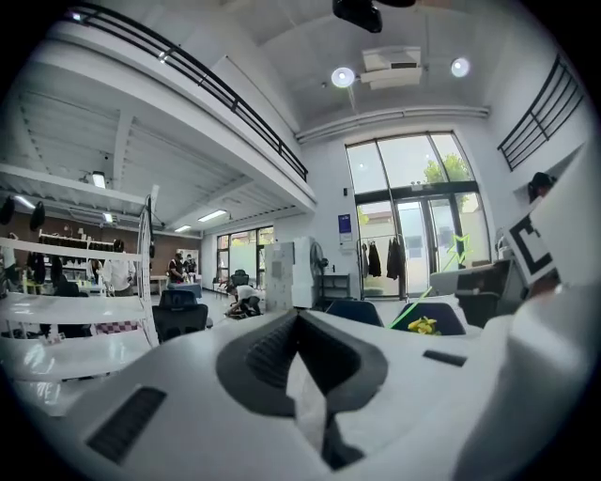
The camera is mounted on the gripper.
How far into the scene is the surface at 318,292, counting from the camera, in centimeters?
Close to 318.8 cm.
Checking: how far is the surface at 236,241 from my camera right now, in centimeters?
491.7 cm.
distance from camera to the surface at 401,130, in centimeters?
Approximately 282.0 cm.
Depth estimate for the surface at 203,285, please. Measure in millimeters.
Estimated at 4769 mm.
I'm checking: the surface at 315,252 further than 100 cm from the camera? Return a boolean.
true
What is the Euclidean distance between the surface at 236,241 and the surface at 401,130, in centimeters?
My estimate is 638.1 cm.
